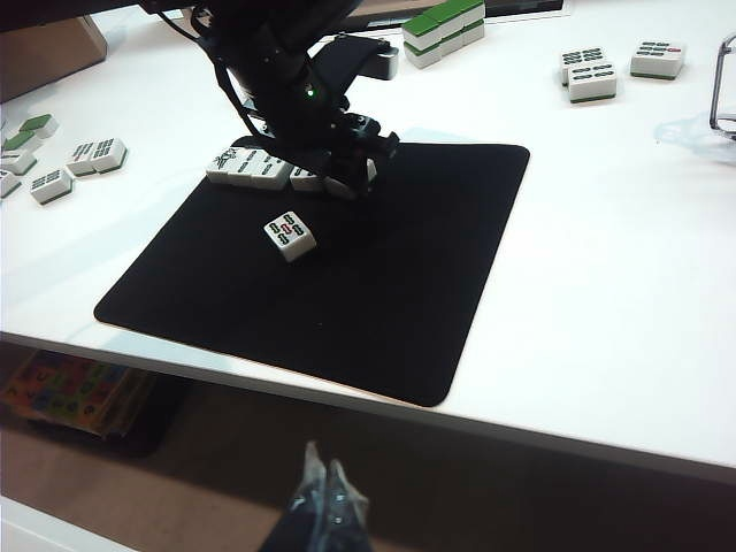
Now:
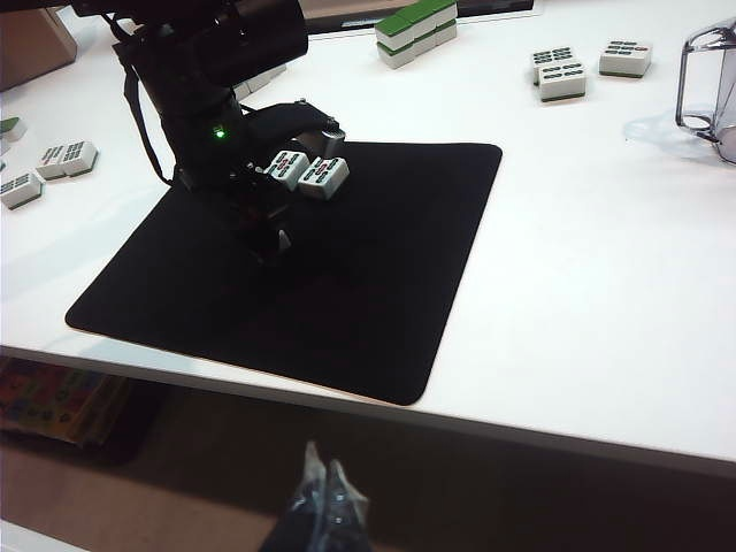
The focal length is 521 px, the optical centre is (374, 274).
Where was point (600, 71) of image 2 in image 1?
[631, 73]
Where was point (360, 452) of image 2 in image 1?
[378, 451]
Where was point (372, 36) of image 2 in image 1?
[398, 36]
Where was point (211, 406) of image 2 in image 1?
[231, 402]
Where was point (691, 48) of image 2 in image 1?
[728, 50]
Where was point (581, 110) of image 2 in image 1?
[611, 112]
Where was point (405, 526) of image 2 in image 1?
[422, 527]
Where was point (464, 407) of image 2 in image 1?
[488, 410]
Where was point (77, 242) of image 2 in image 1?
[107, 237]
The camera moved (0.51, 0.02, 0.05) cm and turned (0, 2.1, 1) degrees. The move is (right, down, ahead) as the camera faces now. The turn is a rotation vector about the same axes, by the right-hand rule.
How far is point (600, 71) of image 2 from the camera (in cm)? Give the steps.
Match in image 1: (631, 73)
Lens distortion: small
With the camera's turn undone = (631, 73) rotated by (0, -2.1, -1) degrees = (604, 72)
Parallax in x = 604 - 600 = 4 px, too small to triangulate
Depth ≈ 55.7 cm
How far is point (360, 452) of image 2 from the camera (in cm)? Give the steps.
Match in image 1: (378, 451)
Lens distortion: small
With the camera's turn undone = (378, 451) rotated by (0, -2.1, -1) degrees = (362, 451)
Parallax in x = 362 - 360 = 2 px, too small to triangulate
Depth ≈ 121.0 cm
